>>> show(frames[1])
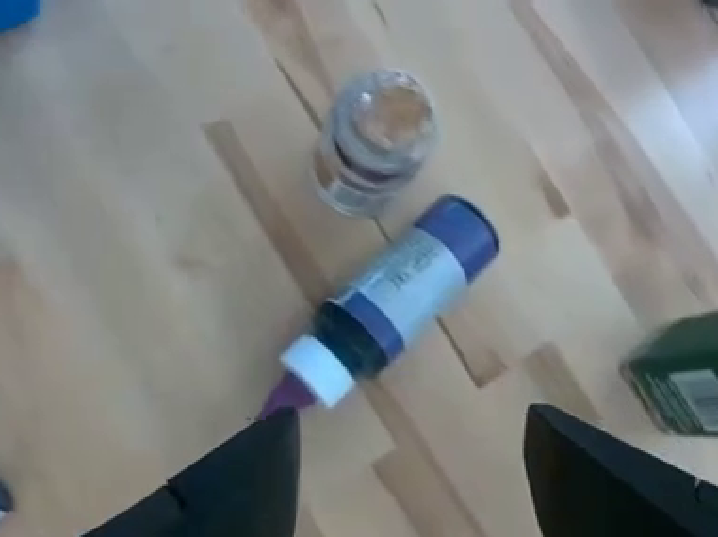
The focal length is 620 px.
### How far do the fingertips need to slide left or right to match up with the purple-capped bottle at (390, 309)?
0.2 centimetres to the left

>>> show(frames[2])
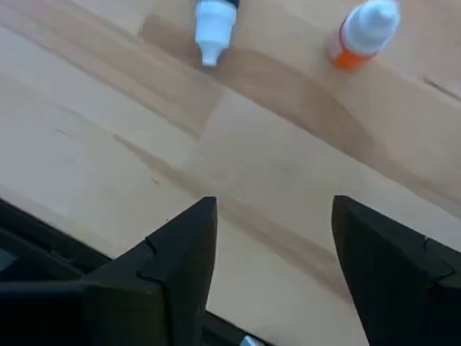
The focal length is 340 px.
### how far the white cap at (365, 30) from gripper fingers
approx. 7.6 centimetres

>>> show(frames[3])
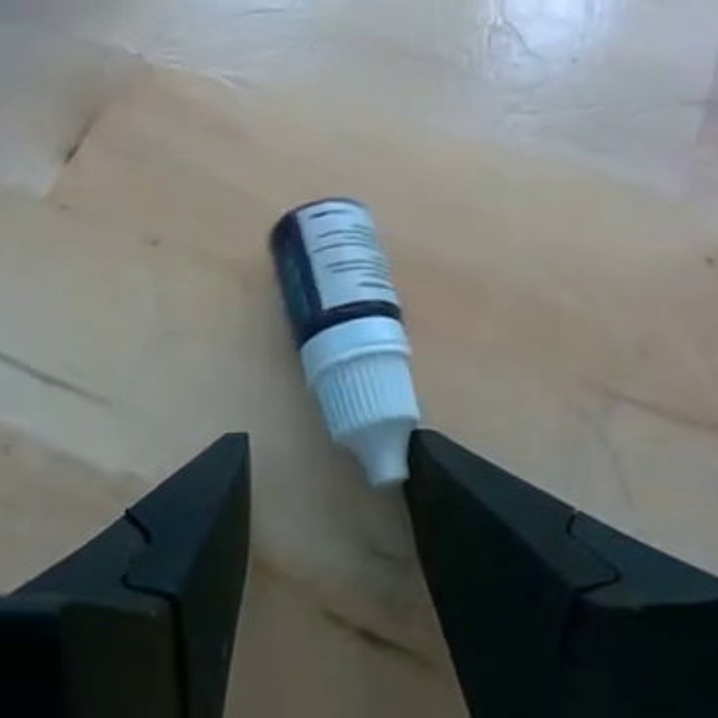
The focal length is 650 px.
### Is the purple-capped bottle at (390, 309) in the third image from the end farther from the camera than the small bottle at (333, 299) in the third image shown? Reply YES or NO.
YES

